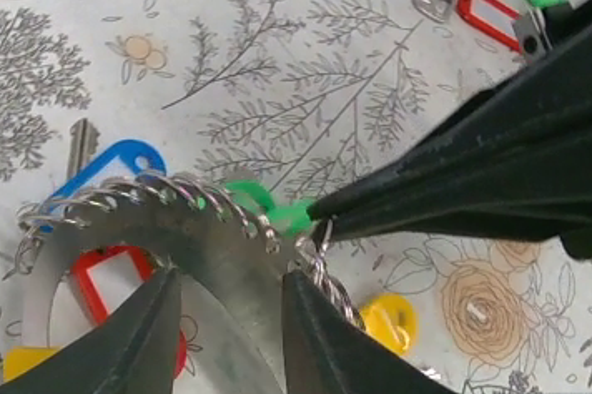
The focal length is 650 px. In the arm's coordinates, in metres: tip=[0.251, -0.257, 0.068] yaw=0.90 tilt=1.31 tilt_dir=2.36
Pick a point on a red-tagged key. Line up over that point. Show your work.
Red-tagged key: at (481, 10)
Spot straight below the gripper: (157, 332)
Gap right in the image ≈ 0.148 m
Gap up in the image ≈ 0.164 m
Image right, in the arm's axes = (cos(yaw), sin(yaw)) = (cos(0.90), sin(0.90)) = (0.622, 0.783)
Image up, in the arm's axes = (-sin(yaw), cos(yaw)) = (-0.783, 0.622)
Move = gap right × image right + gap up × image up = 0.148 × (0.622, 0.783) + 0.164 × (-0.783, 0.622) = (-0.036, 0.218) m
New position = tip + move = (0.251, -0.257) + (-0.036, 0.218) = (0.215, -0.039) m
Length of the move = √((-0.036)² + 0.218²) = 0.221 m
Lined up already (within 0.02 m)? 0.221 ≥ 0.02, so no
